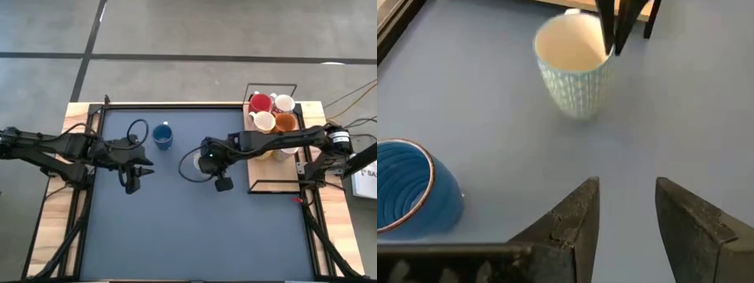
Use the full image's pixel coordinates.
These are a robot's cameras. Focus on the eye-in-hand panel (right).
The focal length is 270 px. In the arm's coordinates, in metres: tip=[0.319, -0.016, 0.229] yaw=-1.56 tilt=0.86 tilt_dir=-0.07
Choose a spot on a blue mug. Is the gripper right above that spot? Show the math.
Blue mug: pixel (387, 188)
Where the gripper would land: (596, 253)
Error right in the image ≈ -0.221 m
Error up in the image ≈ 0.054 m
Image right, in the arm's axes = (cos(yaw), sin(yaw)) = (cos(-1.56), sin(-1.56)) = (0.011, -1.000)
Image up, in the arm's axes = (-sin(yaw), cos(yaw)) = (1.000, 0.011)
Move = error right × image right + error up × image up = -0.221 × (0.011, -1.000) + 0.054 × (1.000, 0.011) = (0.052, 0.222) m
New position = tip + move = (0.319, -0.016) + (0.052, 0.222) = (0.371, 0.206) m
Length of the move = √(0.052² + 0.222²) = 0.228 m
Lined up (within 0.02 m)? 0.228 ≥ 0.02, so no
